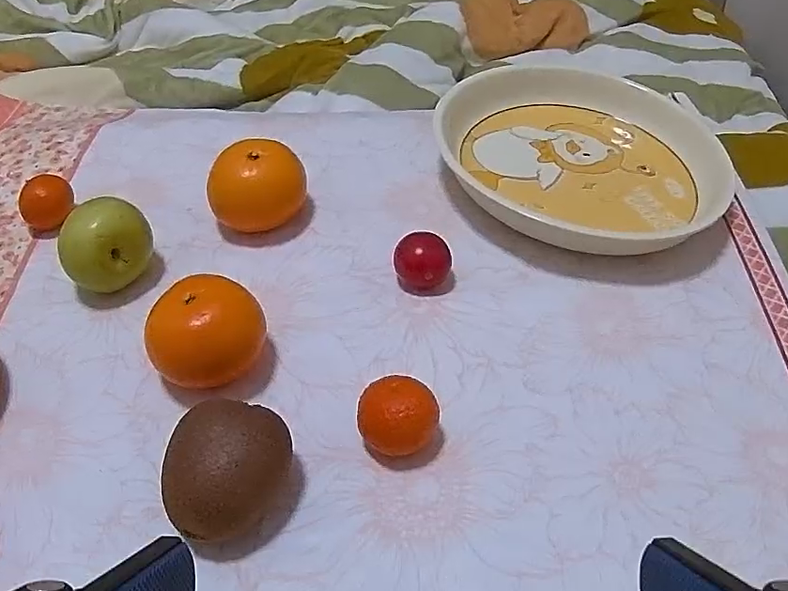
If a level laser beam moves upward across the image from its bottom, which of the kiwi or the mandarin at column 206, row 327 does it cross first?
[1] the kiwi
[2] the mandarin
[1]
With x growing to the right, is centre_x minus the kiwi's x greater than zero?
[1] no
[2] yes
[2]
